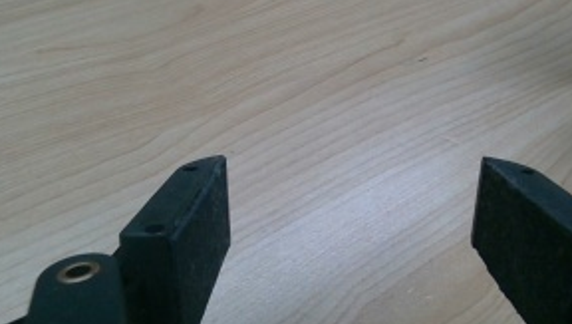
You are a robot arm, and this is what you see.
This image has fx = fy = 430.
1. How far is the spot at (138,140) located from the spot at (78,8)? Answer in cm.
Just about 13cm.
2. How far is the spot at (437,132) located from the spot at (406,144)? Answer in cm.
Just about 2cm.
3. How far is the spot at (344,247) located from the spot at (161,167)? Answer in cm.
Just about 9cm.
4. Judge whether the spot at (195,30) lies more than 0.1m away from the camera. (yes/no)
Yes
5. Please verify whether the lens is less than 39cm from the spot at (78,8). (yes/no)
Yes
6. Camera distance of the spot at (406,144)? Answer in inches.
Somewhere near 8in.
